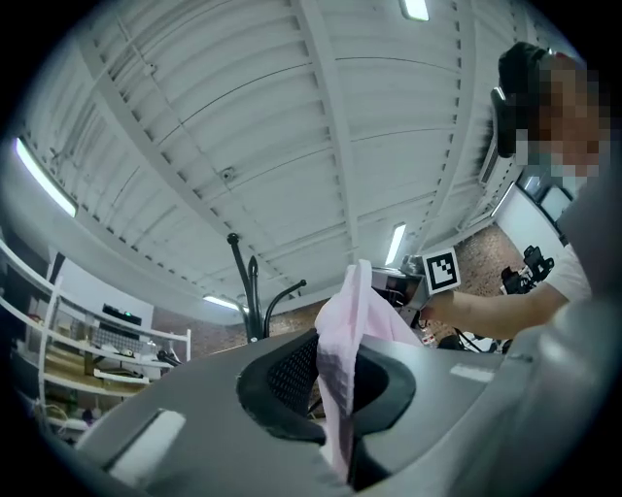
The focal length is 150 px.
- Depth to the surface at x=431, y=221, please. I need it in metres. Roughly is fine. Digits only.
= 2.35
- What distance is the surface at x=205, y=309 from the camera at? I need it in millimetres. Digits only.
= 2809
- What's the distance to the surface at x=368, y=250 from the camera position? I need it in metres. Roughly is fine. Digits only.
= 2.84
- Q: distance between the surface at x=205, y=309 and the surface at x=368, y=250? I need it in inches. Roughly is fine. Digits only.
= 152
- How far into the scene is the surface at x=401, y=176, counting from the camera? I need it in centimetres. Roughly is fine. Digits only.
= 160
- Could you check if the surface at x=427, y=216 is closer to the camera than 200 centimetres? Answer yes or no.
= no
